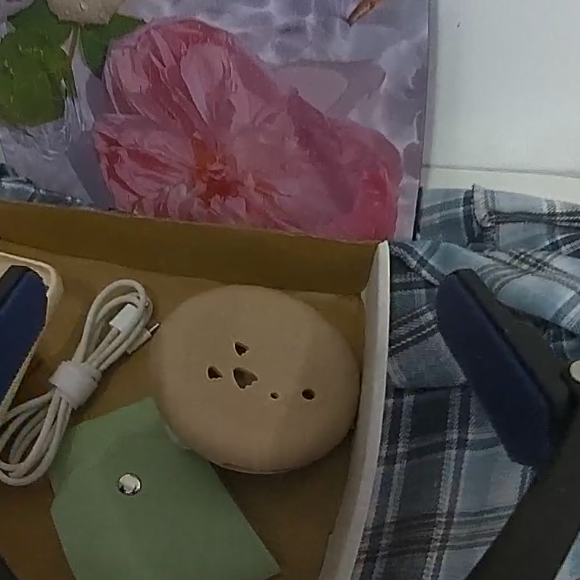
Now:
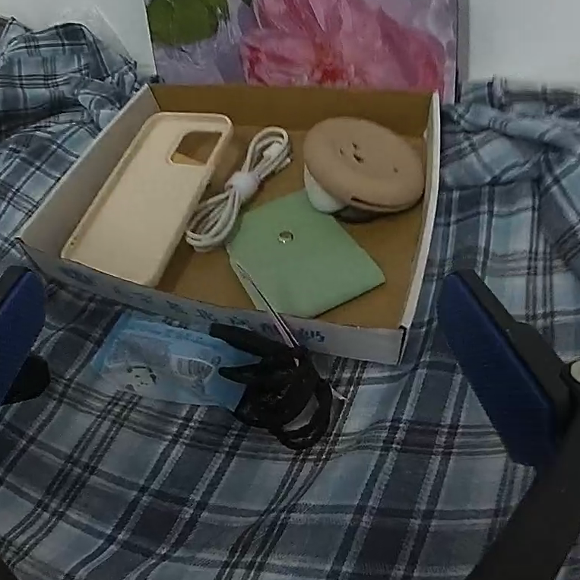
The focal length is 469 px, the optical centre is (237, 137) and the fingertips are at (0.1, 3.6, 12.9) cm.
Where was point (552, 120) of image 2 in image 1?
[563, 267]
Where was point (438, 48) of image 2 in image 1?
[391, 156]
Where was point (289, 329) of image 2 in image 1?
out of view
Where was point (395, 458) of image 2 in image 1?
out of view
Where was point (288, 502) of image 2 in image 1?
out of view
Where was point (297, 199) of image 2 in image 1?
[153, 416]
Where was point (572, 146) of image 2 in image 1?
out of view
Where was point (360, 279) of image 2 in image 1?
[241, 570]
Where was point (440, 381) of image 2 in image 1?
out of view
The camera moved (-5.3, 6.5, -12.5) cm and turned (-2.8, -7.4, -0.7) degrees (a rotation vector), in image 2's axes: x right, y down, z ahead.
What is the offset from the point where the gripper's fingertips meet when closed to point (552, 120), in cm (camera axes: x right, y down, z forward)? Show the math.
Match in image 1: (563, 267)
Lens distortion: too large to triangulate
Estimated depth ~ 26.7 cm
Right of the camera ~ 21.4 cm
Down from the camera ~ -1.1 cm
From the fingertips = (right, down, depth) - fingertips = (21.4, -1.1, 26.7) - (0.1, 3.6, 12.9) = (21.3, -4.7, 13.8) cm
Is that point where the fingertips would close? no
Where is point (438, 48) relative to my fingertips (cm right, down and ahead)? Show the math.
Match in image 1: (391, 156)
Lens distortion: too large to triangulate
Estimated depth ~ 31.0 cm
Right of the camera ~ 14.4 cm
Down from the camera ~ -6.4 cm
From the fingertips = (right, down, depth) - fingertips = (14.4, -6.4, 31.0) - (0.1, 3.6, 12.9) = (14.3, -10.0, 18.1) cm
Is that point where the fingertips would close? no
